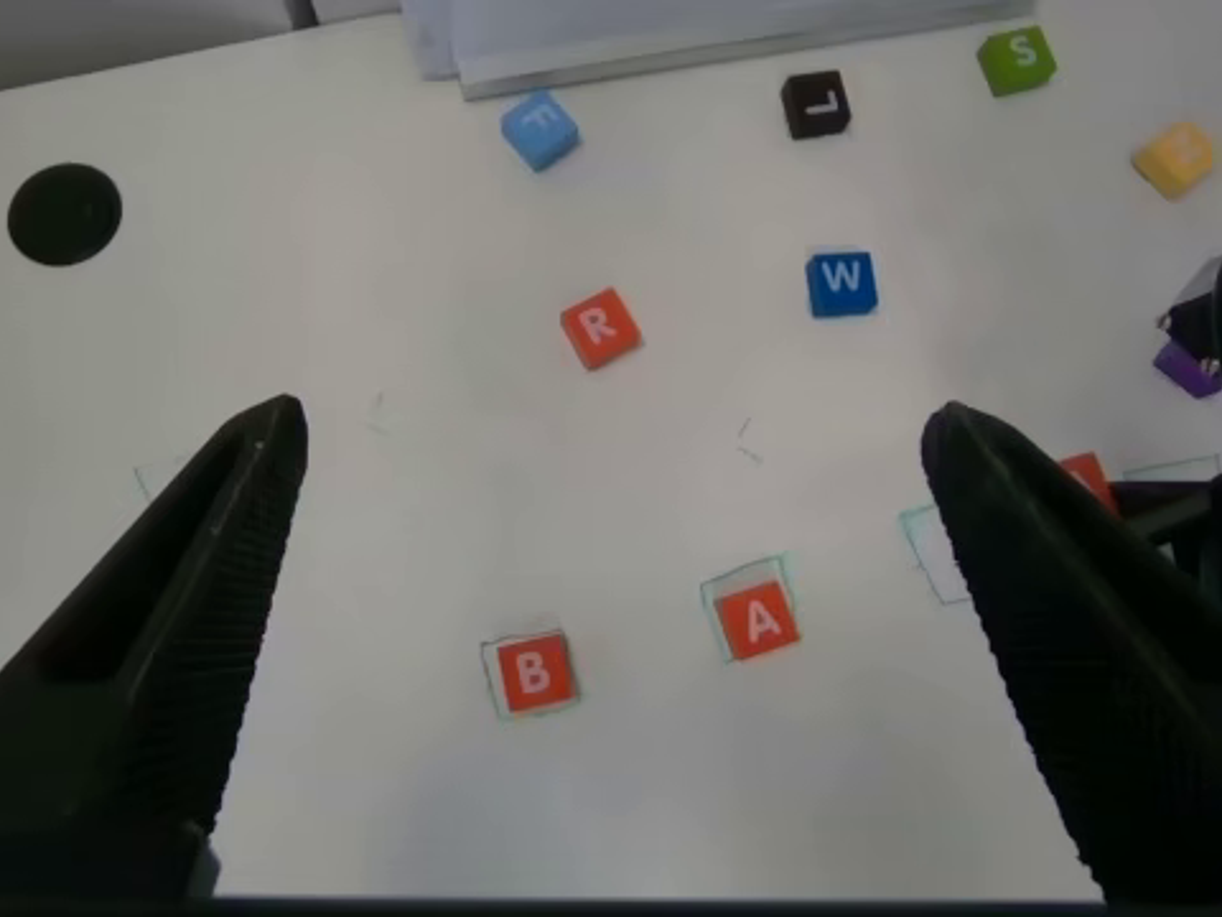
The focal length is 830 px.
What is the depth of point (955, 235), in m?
0.44
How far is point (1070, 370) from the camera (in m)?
0.43
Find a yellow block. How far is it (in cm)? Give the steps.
Location: (1174, 161)
Edge pixels: (1153, 182), (1201, 133)
Size in the image = √((1201 - 1153)² + (182 - 133)²) = 69 px
Physical size ≈ 3.6 cm
Depth = focal length · physical size / size in the image = 830 · 3.6 / 69 = 43.3 cm
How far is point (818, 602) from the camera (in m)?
0.40
